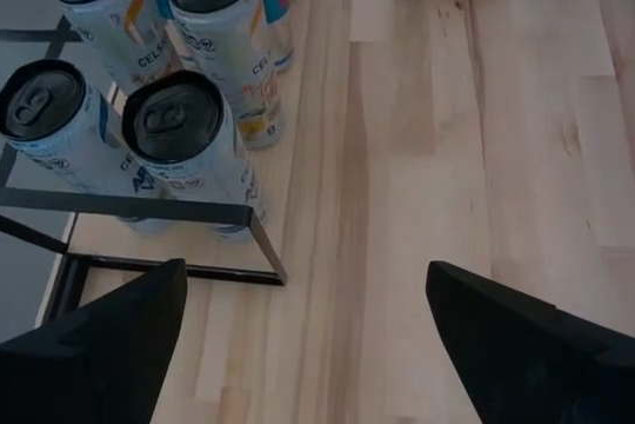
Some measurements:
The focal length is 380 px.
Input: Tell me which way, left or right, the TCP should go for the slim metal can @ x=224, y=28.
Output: Left
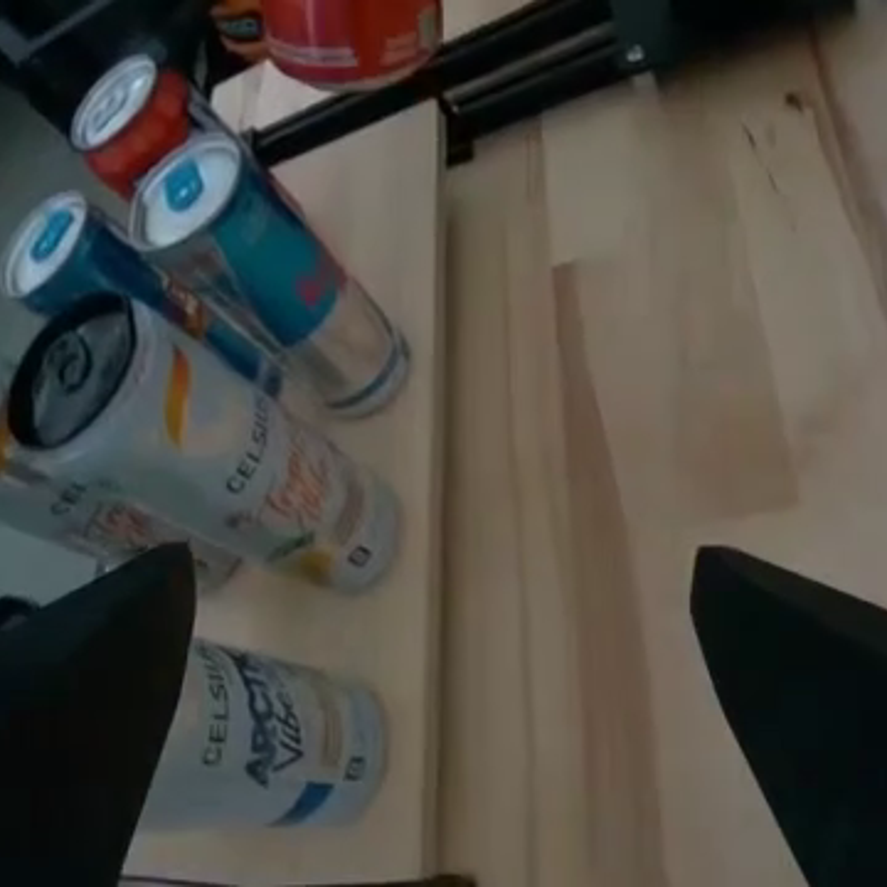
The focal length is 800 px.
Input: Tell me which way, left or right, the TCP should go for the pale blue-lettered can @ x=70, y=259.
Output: Left
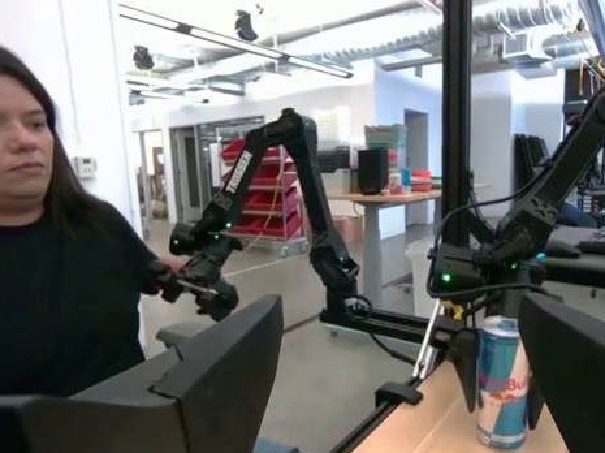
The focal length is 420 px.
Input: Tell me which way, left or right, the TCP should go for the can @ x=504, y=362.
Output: Right
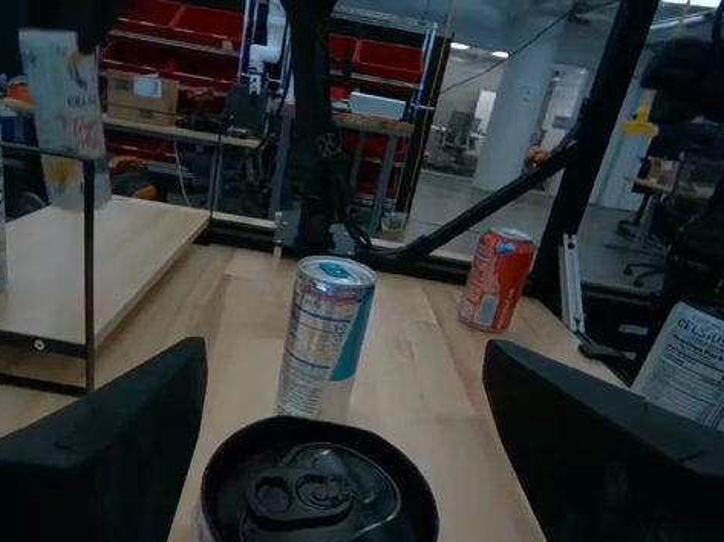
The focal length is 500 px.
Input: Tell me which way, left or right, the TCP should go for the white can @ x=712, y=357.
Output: Right
